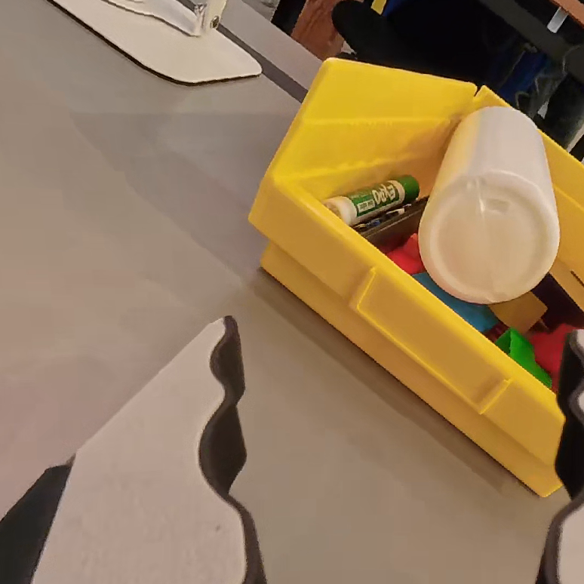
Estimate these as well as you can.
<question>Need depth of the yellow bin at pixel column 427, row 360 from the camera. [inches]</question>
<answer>10.5 inches</answer>
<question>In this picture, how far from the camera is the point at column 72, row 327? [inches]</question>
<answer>9.1 inches</answer>
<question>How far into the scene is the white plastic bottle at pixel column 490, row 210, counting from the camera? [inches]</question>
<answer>11.8 inches</answer>
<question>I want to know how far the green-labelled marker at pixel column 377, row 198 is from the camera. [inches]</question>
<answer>14.4 inches</answer>
